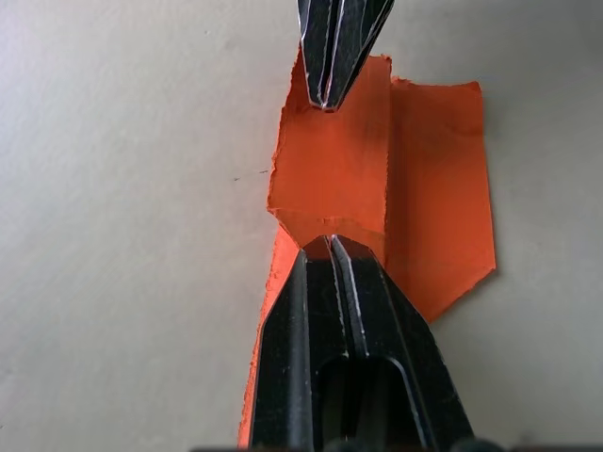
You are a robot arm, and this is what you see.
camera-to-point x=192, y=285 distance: 12.2 centimetres
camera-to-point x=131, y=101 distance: 16.0 centimetres
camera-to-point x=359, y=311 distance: 6.4 centimetres
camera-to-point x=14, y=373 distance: 11.2 centimetres
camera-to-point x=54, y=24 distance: 18.3 centimetres
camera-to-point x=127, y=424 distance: 10.5 centimetres
